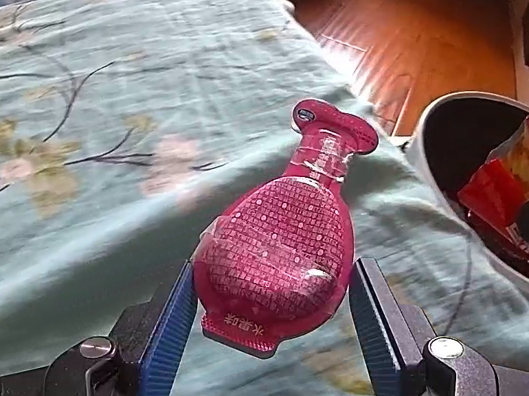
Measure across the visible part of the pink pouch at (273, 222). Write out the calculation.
True size: about 4.0 cm
Endpoints: (231, 205), (353, 254)
Size in the image = sqrt((353 - 231)^2 + (254 - 205)^2) = 131 px
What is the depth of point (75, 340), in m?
0.144
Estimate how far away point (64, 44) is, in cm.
28.4
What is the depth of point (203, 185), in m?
0.192
